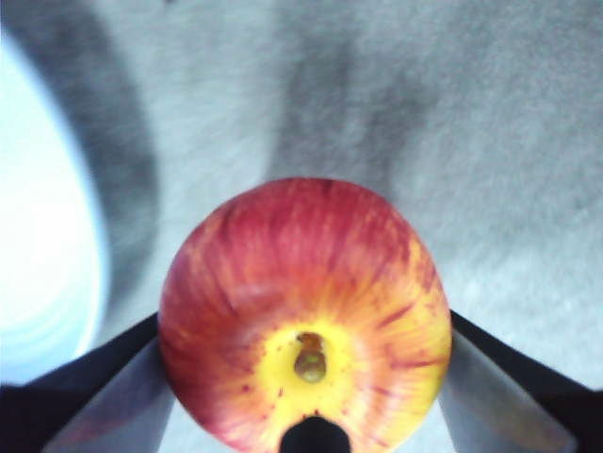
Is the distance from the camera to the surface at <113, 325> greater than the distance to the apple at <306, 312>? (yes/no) Yes.
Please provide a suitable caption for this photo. A red and yellow apple at a gripper above a grey surface, with a pale rounded object to the left.
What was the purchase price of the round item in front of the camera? The photo does not show its price, so this cannot be determined.
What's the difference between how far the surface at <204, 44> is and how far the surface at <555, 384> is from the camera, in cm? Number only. 5.4
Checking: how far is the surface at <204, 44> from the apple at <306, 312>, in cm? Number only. 9.9
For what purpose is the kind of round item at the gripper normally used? It is normally eaten as food, either raw or cooked.
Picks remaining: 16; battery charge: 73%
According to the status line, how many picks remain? 16 picks
